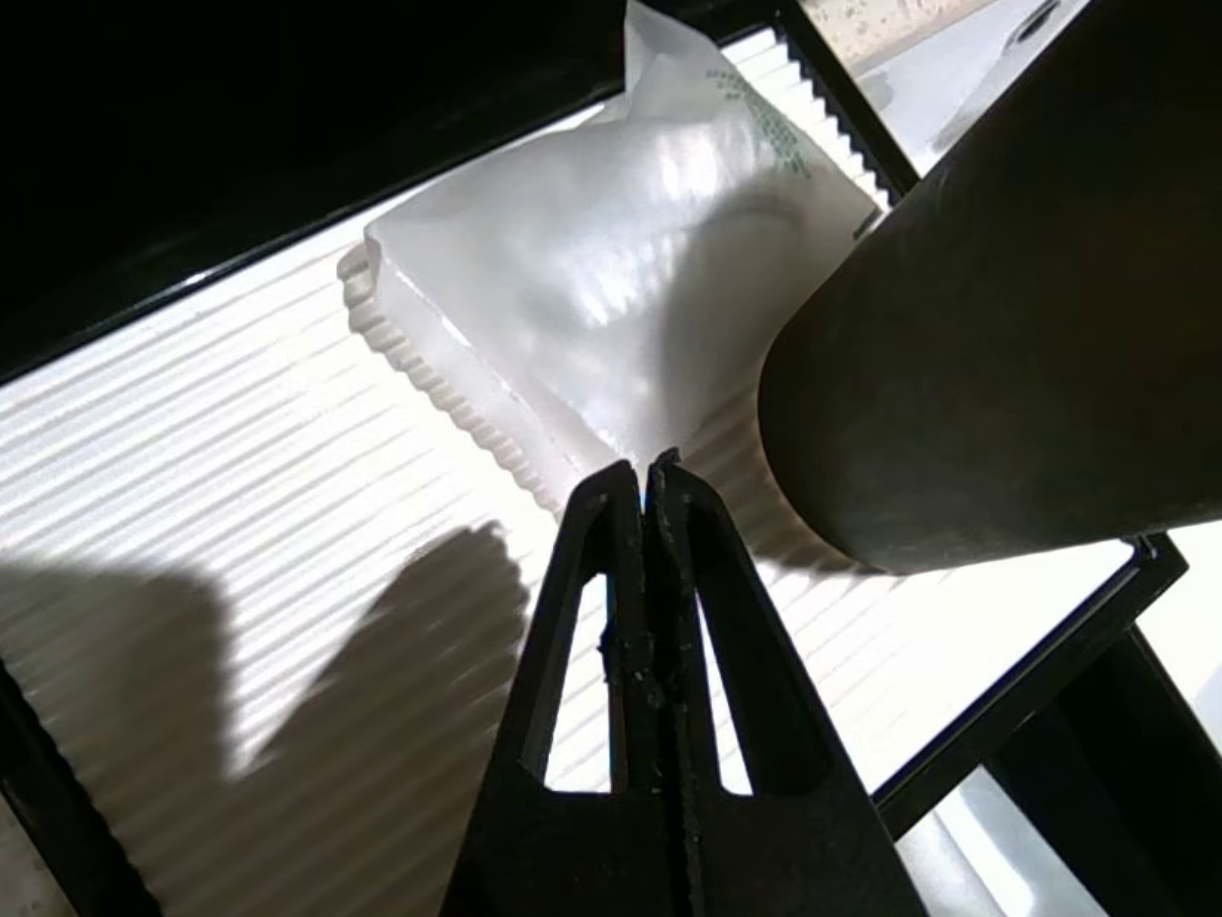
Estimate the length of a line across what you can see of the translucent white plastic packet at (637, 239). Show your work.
True size ≈ 8.2 cm
Edge pixels: (459, 392), (782, 116)
Size in pixels = √((782 − 459)² + (392 − 116)²) = 425 px
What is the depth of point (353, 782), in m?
0.155
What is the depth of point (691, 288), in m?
0.177
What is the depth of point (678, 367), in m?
0.177
